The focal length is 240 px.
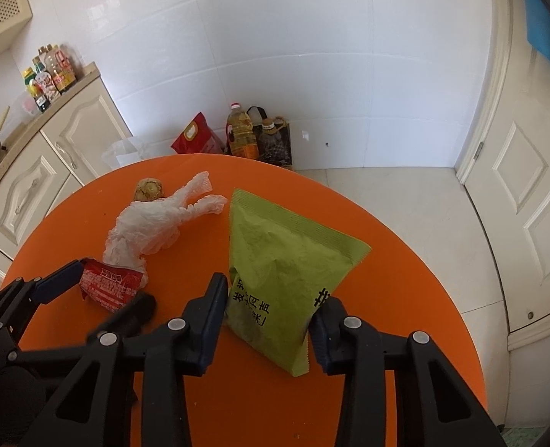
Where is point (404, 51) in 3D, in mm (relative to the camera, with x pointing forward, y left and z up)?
(587, -485, 616)

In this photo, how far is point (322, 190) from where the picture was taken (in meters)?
0.158

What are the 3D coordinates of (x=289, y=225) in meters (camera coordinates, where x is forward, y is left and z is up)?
(0.092, -0.006, -0.001)

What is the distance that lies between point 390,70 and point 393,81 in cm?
4.7

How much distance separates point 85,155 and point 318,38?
94.4 centimetres

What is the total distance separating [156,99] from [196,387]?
1.017m

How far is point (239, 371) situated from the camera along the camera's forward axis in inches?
3.85

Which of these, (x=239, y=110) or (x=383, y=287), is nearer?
(x=383, y=287)

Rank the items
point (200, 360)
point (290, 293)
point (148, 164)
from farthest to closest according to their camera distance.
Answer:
point (148, 164) → point (290, 293) → point (200, 360)

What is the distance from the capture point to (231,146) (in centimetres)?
84.5

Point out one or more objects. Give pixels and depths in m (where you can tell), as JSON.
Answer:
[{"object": "red bag", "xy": [197, 137], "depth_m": 0.843}, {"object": "oil bottle", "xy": [242, 133], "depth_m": 0.826}, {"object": "white door", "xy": [527, 204]}, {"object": "green bag", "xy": [286, 269], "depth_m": 0.086}]

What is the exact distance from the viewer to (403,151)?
3.197 ft

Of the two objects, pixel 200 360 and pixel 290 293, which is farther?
pixel 290 293

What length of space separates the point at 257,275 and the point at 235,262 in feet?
0.044

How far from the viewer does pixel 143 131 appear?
91.0 centimetres

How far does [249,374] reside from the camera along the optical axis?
9.7 cm

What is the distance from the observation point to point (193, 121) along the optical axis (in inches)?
32.26

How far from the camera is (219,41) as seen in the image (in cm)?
61.3
